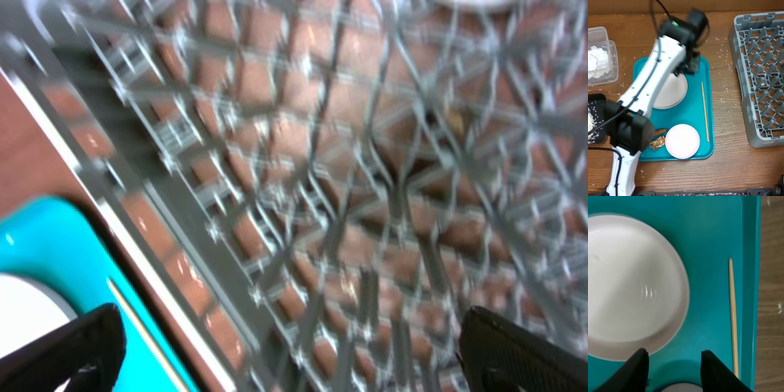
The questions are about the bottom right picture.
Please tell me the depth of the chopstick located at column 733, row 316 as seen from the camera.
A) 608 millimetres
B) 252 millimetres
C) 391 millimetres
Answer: B)
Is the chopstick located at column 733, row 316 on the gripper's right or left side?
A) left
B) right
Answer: B)
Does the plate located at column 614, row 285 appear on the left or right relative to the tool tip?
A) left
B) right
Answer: A)
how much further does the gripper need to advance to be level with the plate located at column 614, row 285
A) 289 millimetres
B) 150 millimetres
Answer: B)
